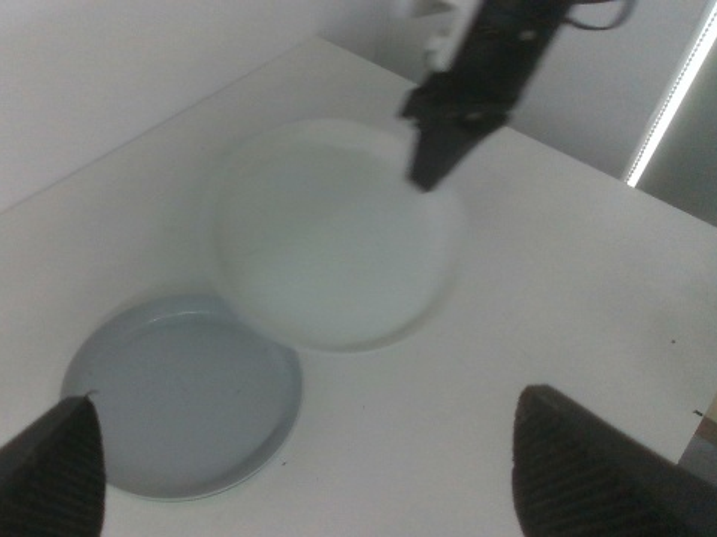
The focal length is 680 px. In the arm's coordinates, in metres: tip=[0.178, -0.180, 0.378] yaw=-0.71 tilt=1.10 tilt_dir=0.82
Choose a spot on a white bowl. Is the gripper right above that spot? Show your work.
White bowl: pixel (329, 231)
Going straight down, the gripper lands: below the image
Offset right in the image ~ 0.047 m
Offset up in the image ~ 0.299 m
Image right, in the arm's axes = (cos(yaw), sin(yaw)) = (cos(-0.71), sin(-0.71)) = (0.758, -0.652)
Image up, in the arm's axes = (-sin(yaw), cos(yaw)) = (0.652, 0.758)
Move = offset right * image right + offset up * image up = 0.047 * (0.758, -0.652) + 0.299 * (0.652, 0.758) = (0.231, 0.196) m
Target = tip + move = (0.178, -0.180) + (0.231, 0.196) = (0.409, 0.016) m
Distance to move = sqrt(0.231**2 + 0.196**2) = 0.303 m
Lined up (within 0.02 m)? 0.303 >= 0.02, so no
